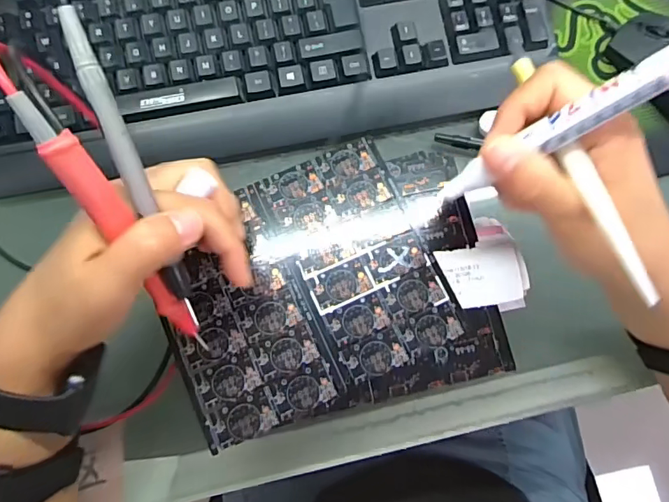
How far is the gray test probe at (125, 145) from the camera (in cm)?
21.5
